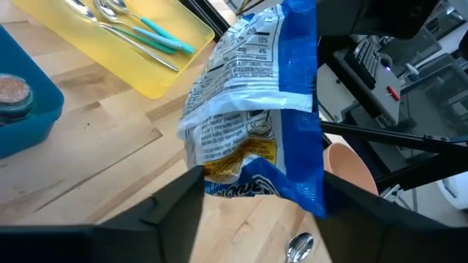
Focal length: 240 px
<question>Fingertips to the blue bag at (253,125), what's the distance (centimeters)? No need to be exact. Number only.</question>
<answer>3</answer>
